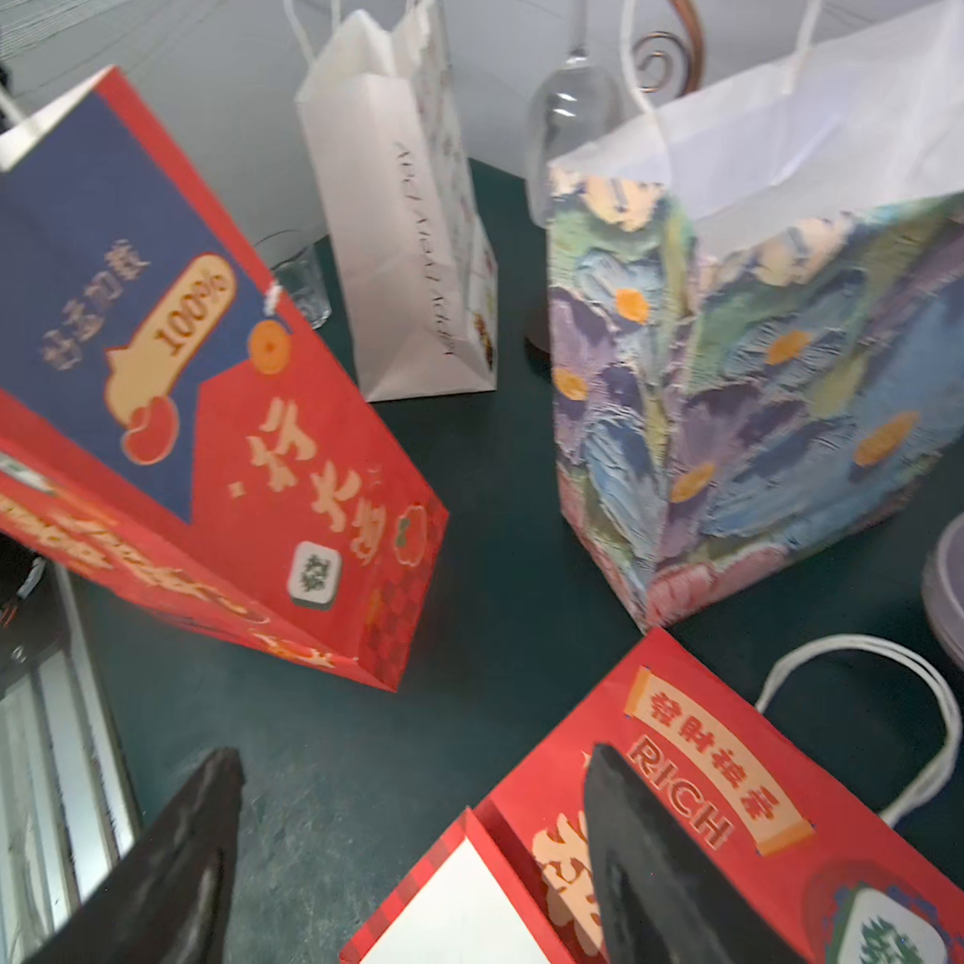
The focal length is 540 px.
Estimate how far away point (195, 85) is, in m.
0.668
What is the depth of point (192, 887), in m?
0.075
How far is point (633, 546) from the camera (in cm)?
32.5
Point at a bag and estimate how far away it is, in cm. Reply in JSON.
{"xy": [815, 259], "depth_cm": 18.2}
